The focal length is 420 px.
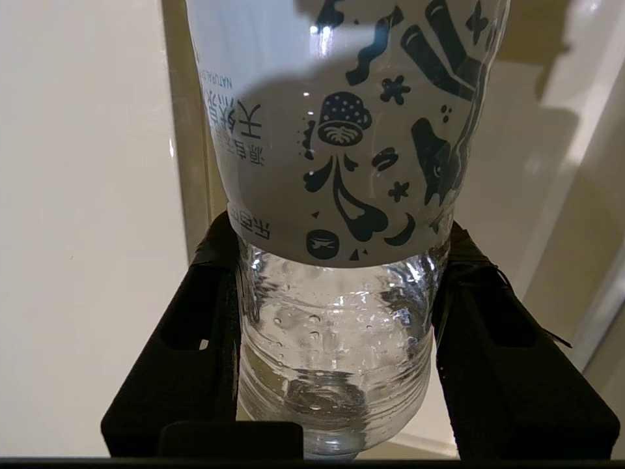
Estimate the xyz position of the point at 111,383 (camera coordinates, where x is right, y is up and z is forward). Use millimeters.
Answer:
(-115, -86, 235)

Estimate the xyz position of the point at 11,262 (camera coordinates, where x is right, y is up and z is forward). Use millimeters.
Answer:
(-143, -13, 193)

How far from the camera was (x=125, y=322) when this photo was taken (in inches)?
7.95

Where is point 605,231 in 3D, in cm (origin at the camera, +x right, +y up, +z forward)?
(13.5, 0.1, 19.8)

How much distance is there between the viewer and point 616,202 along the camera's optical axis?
0.629 feet

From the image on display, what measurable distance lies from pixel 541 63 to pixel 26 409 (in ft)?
1.177

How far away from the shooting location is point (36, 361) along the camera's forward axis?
236 millimetres

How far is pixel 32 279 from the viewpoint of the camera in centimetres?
19.7

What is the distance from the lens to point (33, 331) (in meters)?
0.221

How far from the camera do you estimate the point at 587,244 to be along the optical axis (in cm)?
20.8

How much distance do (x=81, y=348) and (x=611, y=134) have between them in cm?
28.0

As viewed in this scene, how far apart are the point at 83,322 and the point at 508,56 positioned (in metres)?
0.238

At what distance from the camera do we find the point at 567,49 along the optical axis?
18.4 cm

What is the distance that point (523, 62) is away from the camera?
189 mm

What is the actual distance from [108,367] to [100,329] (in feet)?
0.099

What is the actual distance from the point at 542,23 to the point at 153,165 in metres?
0.169

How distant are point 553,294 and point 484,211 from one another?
0.194 feet

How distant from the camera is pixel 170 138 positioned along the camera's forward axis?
0.144m
